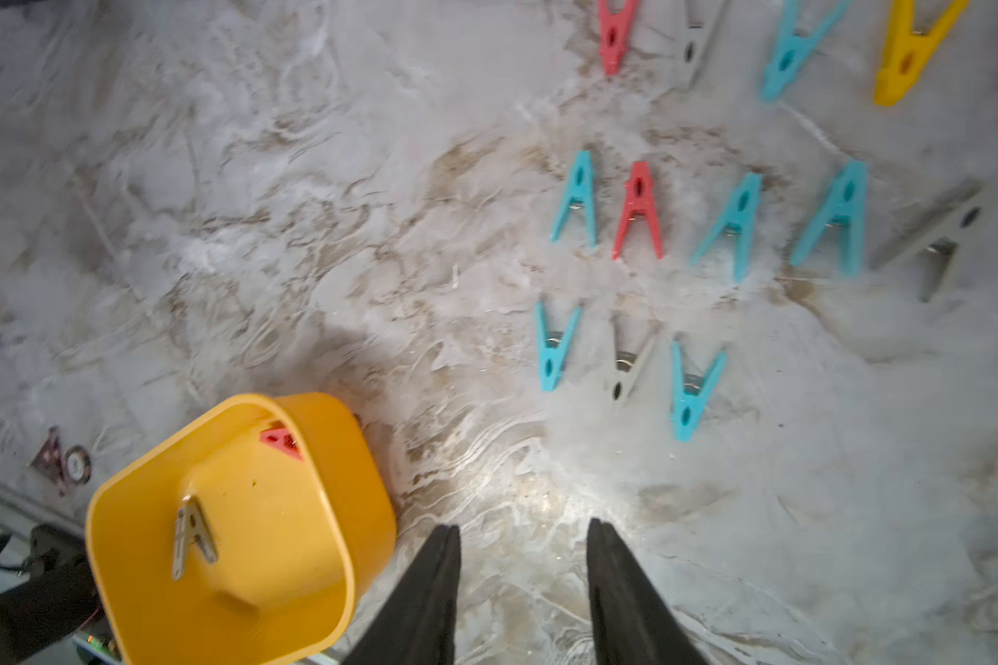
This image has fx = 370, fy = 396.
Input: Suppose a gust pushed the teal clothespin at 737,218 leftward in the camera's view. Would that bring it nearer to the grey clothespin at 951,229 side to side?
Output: no
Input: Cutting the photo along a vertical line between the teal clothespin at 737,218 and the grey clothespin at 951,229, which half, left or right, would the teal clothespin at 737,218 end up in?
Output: left
